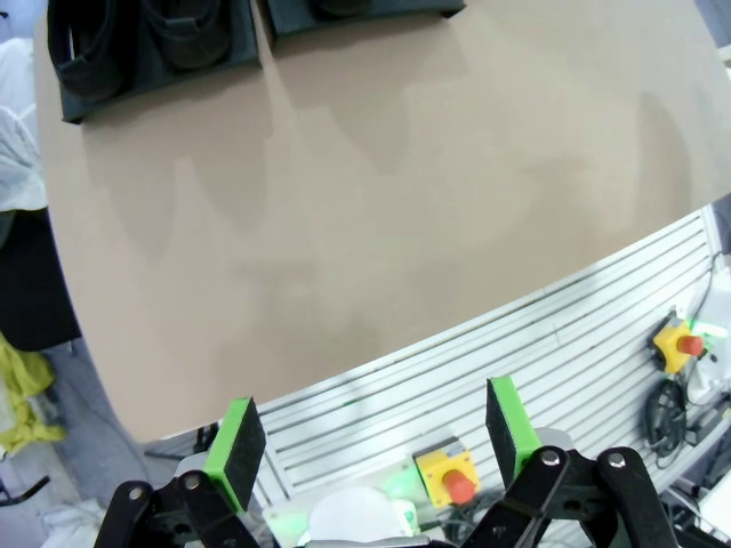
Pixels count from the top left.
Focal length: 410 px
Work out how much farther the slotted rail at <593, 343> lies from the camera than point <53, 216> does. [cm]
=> 26.5 cm.
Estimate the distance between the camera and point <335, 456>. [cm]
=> 56.8 cm.
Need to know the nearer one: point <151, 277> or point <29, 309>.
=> Point <151, 277>.
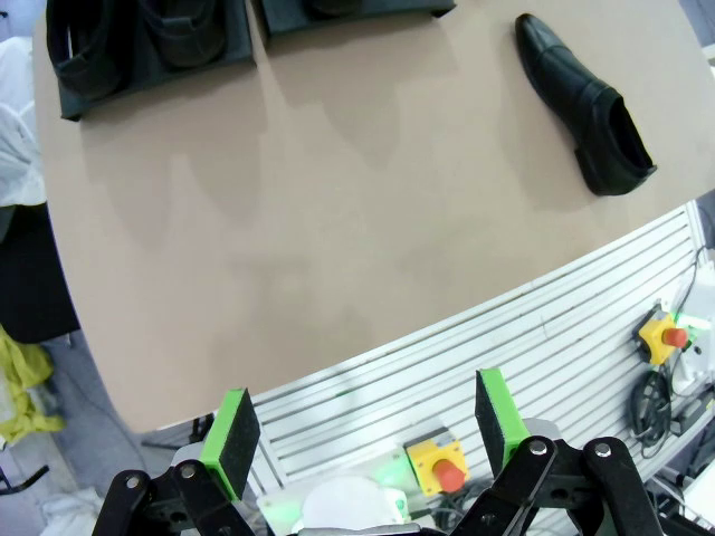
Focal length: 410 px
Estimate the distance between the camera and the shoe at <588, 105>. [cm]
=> 40.0 cm.
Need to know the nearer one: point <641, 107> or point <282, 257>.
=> Point <282, 257>.
